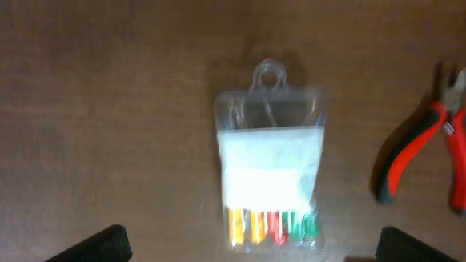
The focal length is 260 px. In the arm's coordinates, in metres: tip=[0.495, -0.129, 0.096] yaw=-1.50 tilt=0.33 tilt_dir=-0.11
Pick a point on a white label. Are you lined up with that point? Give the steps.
White label: pixel (271, 173)
Spot straight below the gripper: (244, 188)
Error right in the picture: about 0.016 m
Error up in the picture: about 0.010 m
Picture right, in the arm's axes = (cos(yaw), sin(yaw)) = (cos(-1.50), sin(-1.50)) = (0.071, -0.997)
Picture up, in the arm's axes = (-sin(yaw), cos(yaw)) = (0.997, 0.071)
Move = error right * picture right + error up * picture up = 0.016 * (0.071, -0.997) + 0.010 * (0.997, 0.071) = (0.011, -0.015) m
Goal = tip + move = (0.495, -0.129) + (0.011, -0.015) = (0.506, -0.144) m
Length of the move = sqrt(0.011^2 + (-0.015)^2) = 0.019 m
Lined up (within 0.02 m)? 0.019 < 0.02, so yes
